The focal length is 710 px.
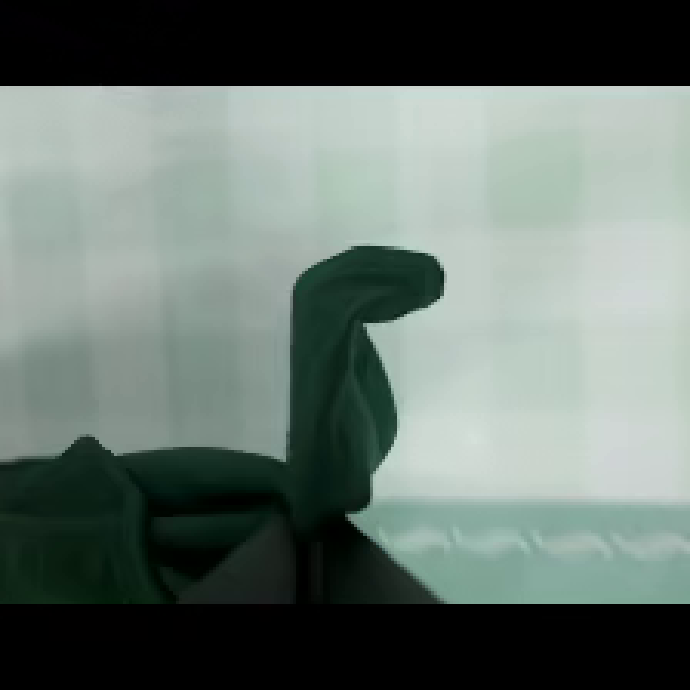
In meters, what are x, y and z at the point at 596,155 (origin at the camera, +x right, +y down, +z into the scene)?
(0.136, -0.104, 0.324)

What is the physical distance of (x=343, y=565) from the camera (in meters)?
0.149

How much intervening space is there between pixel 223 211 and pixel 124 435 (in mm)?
131

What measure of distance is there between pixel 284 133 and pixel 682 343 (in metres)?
0.212

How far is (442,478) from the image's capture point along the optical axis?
0.350 meters

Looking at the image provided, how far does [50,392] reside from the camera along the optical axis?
1.274 feet

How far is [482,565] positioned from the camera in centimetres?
34.9

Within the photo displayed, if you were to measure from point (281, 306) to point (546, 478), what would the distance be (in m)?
0.155

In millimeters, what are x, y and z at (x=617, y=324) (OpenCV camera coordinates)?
(147, -27, 328)

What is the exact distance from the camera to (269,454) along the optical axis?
367 mm

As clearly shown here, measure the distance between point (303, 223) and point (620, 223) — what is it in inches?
5.82

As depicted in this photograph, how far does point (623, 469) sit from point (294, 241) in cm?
19.2

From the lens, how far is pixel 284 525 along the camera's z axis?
17.3cm

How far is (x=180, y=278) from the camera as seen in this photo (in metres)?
0.367

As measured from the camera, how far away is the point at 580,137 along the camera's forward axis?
325 mm

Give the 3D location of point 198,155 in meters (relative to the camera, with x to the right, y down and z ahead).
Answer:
(-0.051, -0.116, 0.358)

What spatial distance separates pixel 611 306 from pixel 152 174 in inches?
9.23

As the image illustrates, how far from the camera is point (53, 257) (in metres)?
0.379
